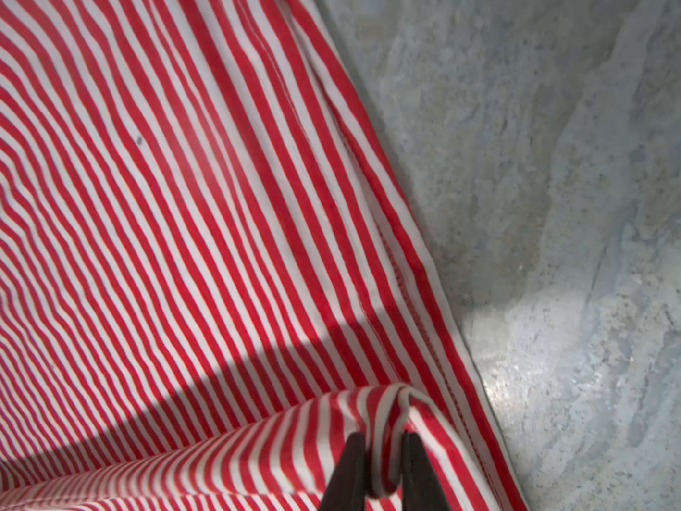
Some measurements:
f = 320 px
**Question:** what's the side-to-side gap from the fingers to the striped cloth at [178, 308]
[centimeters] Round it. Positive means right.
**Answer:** -9

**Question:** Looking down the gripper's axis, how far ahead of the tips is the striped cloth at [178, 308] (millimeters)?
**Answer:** 65

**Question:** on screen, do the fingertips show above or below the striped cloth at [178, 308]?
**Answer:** below

